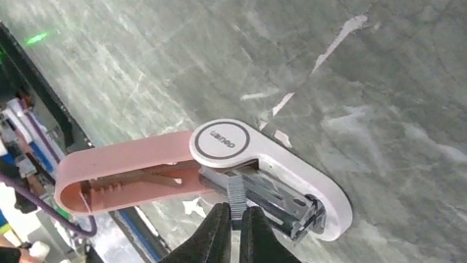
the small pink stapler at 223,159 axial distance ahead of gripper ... 2 centimeters
